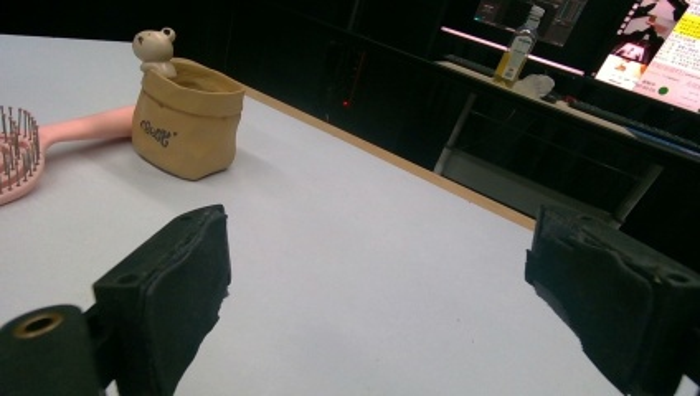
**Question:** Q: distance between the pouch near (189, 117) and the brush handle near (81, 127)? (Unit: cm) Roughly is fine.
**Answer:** 9 centimeters

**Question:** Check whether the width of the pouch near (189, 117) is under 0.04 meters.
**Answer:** no

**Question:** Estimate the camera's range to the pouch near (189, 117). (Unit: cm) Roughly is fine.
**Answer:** 27 centimeters

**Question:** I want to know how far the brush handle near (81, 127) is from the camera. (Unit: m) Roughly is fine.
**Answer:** 0.27 meters

